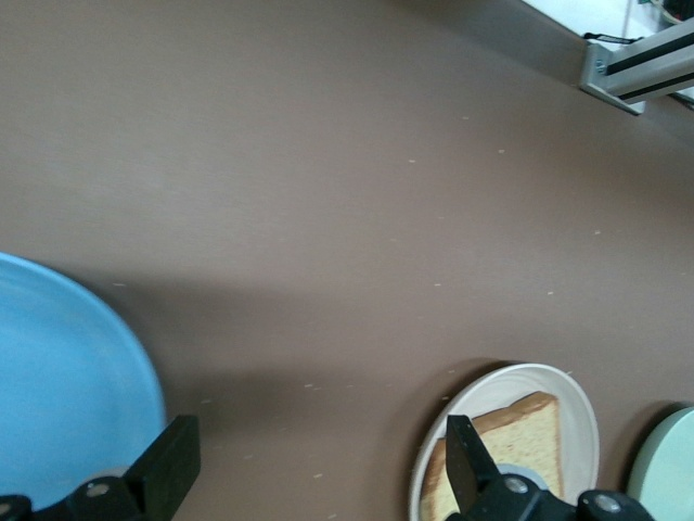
Which is closer to where the photo was taken from, pixel [233, 296] or pixel [480, 68]? Answer in a sentence. Checking pixel [233, 296] against pixel [480, 68], the one with less depth is pixel [233, 296].
Farther one, pixel [489, 462] or pixel [338, 204]? Answer in a sentence. Between pixel [489, 462] and pixel [338, 204], the greater distance from the camera belongs to pixel [338, 204].
From where this photo was taken, how far away is pixel [351, 253]? Give it in millimeters. Answer in a sentence. Pixel [351, 253] lies at roughly 301 millimetres from the camera.
From where this photo was taken, how far away is pixel [564, 226]? Give it in millimeters. Answer in a sentence. Looking through the camera, pixel [564, 226] is about 384 millimetres away.
What's the range from the camera to pixel [310, 213]? Give it in millimeters. Answer in a sentence. The camera sees pixel [310, 213] at a depth of 287 millimetres.
How far is pixel [564, 226] away from pixel [351, 253]? Give it in millimeters. Answer in a sentence. The vector from pixel [564, 226] to pixel [351, 253] has a length of 214 millimetres.
